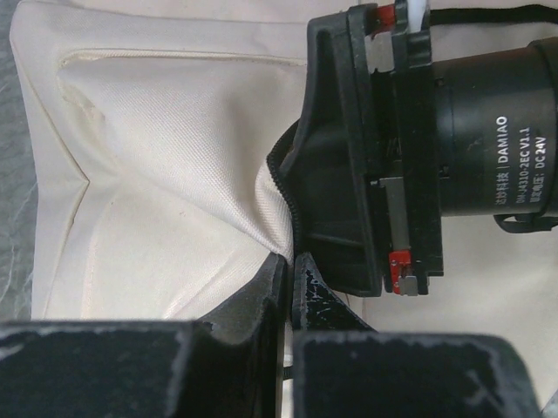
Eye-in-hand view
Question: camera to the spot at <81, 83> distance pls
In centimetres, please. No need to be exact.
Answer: ~20 cm

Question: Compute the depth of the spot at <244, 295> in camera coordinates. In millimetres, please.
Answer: ~95 mm

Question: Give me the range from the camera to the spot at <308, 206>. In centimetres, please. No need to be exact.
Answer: ~14 cm

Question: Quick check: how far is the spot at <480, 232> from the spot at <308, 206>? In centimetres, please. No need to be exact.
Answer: ~16 cm

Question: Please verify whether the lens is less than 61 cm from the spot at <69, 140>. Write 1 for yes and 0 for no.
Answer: 1

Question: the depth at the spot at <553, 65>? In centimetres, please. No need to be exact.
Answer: ~11 cm

